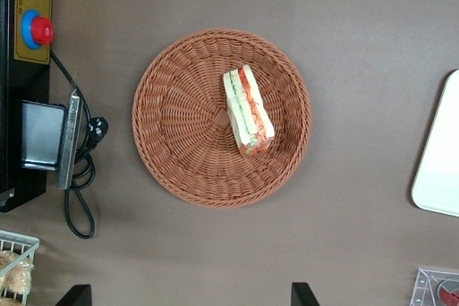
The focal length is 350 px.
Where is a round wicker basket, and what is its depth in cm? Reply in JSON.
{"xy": [181, 141], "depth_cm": 60.8}
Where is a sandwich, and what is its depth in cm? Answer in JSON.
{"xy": [247, 109], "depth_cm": 52.4}
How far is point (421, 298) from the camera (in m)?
0.680
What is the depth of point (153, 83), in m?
0.571
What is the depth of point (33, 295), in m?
0.667
